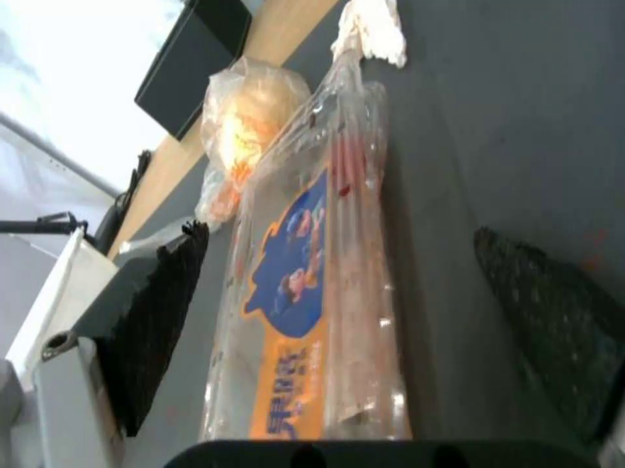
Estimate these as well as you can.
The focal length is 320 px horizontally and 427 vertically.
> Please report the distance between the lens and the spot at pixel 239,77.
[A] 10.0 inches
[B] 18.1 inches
[A] 10.0 inches
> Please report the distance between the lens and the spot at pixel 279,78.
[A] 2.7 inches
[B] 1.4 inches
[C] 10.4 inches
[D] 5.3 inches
[C] 10.4 inches
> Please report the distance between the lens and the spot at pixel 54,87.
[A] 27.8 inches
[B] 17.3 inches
[A] 27.8 inches
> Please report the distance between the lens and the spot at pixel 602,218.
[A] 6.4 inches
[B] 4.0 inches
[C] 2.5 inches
[B] 4.0 inches
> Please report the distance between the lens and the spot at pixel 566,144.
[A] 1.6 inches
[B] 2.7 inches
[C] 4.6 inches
[C] 4.6 inches
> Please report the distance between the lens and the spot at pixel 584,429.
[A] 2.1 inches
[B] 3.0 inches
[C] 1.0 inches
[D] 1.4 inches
[B] 3.0 inches
